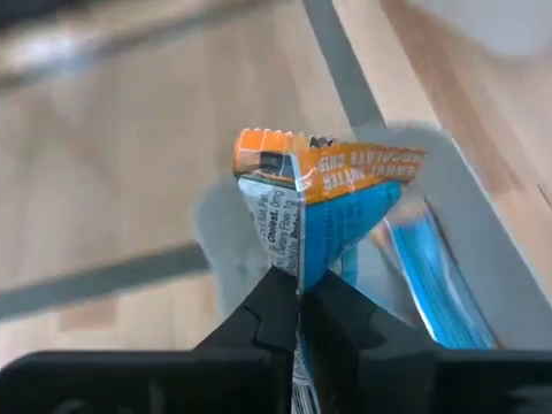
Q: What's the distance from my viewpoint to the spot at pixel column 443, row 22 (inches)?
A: 12.9 in
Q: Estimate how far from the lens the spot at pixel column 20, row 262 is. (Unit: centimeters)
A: 29.7 cm
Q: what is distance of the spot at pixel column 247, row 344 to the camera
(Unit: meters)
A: 0.059 m
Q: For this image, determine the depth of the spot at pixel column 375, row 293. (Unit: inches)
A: 9.4 in
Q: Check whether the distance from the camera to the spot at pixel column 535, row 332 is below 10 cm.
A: No
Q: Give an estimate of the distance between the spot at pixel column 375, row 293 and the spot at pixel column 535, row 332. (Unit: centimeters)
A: 8.8 cm
